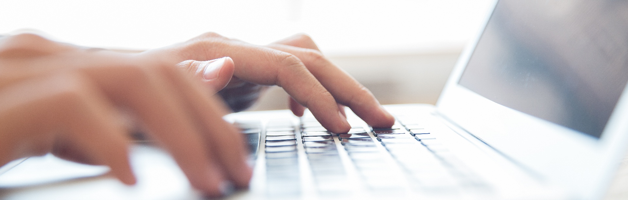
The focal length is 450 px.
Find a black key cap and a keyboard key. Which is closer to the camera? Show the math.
Black key cap: pixel (390, 131), depth: about 20.5 cm
Keyboard key: pixel (399, 140), depth: about 18.4 cm
Comparison: 18.4 < 20.5
Closer to the camera: keyboard key
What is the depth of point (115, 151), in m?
0.127
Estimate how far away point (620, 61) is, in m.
0.143
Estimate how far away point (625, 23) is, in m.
0.147
